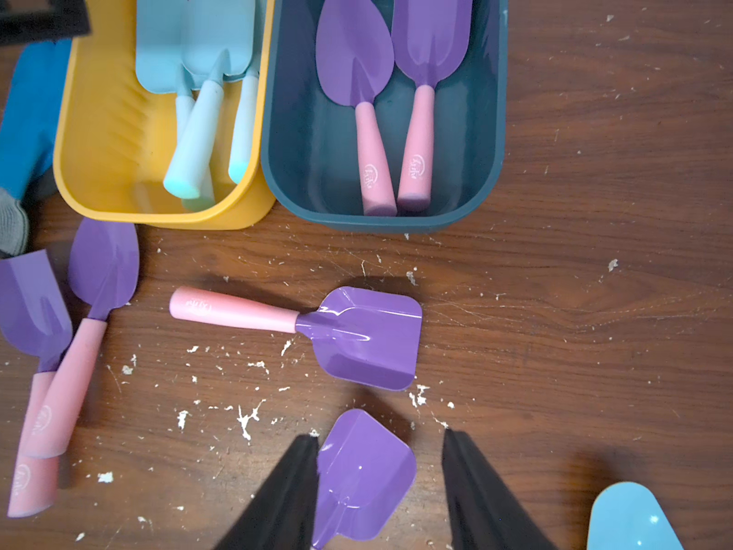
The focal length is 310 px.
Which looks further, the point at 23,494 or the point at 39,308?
the point at 39,308

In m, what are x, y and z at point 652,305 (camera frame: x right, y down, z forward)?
(0.229, 0.023, 0.246)

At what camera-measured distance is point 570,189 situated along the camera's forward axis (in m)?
0.265

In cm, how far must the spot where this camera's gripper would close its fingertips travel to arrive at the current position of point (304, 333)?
17.4

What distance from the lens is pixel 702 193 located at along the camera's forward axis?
0.834 ft

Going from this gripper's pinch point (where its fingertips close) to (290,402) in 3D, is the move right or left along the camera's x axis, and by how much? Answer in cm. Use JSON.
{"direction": "left", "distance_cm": 6.5}

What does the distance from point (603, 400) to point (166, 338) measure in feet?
1.223

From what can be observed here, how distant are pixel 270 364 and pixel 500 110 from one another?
25.6 centimetres

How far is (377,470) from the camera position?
0.775 ft

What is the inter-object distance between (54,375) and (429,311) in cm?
34.1

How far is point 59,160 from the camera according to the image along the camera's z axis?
238 mm

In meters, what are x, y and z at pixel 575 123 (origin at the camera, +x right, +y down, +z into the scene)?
(0.184, -0.124, 0.272)

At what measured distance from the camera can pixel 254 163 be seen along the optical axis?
22.1 cm

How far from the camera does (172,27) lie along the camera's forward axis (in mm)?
297

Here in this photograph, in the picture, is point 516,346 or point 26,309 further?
point 26,309

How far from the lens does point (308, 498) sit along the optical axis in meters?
0.085

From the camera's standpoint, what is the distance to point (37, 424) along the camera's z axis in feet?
0.799

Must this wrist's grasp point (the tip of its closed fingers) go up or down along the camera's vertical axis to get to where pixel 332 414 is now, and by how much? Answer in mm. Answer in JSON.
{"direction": "down", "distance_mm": 59}

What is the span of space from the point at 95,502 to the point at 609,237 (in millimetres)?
486

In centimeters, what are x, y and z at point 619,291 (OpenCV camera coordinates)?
(20.5, 1.3, 25.0)

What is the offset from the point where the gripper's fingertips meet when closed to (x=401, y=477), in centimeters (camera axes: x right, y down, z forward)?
(2.5, 8.9, 13.4)

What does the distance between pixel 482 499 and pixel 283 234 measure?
0.837 ft

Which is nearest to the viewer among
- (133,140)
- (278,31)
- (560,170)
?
(278,31)

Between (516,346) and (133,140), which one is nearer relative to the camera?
(516,346)

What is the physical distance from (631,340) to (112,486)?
449 millimetres

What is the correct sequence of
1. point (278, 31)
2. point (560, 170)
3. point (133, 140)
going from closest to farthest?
1. point (278, 31)
2. point (560, 170)
3. point (133, 140)

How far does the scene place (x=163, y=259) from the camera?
0.972ft
